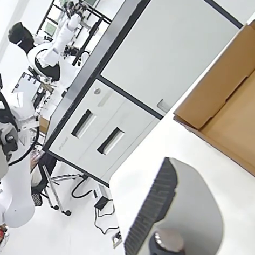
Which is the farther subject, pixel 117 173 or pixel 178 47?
pixel 178 47

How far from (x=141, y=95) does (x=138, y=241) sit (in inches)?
37.10

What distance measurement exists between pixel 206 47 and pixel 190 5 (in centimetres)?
14.3

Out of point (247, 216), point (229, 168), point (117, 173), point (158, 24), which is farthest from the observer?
point (158, 24)

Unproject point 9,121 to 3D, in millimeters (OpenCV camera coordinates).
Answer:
(-202, -14, 423)

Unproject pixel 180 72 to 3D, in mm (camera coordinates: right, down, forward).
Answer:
(166, -181, 1019)

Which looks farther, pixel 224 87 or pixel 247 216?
pixel 224 87

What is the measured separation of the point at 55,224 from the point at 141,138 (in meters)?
2.362

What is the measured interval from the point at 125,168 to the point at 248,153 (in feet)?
1.271

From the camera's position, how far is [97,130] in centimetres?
100.4

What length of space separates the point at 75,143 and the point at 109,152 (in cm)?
14.5

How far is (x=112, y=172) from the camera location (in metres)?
1.099

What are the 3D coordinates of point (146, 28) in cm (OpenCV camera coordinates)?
(5.2, -31.7, 95.4)

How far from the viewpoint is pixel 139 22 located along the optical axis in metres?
0.943

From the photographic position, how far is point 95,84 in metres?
0.941

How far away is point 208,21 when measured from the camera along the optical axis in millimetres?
979

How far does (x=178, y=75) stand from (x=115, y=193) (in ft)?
1.593

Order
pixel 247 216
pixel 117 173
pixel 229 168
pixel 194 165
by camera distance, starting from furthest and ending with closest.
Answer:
pixel 117 173 → pixel 194 165 → pixel 229 168 → pixel 247 216

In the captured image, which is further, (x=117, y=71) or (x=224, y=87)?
(x=117, y=71)

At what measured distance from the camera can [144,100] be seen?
3.374 ft

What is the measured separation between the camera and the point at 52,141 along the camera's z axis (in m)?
0.978

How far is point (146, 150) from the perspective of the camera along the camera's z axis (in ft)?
2.510

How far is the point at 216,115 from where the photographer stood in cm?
61.7
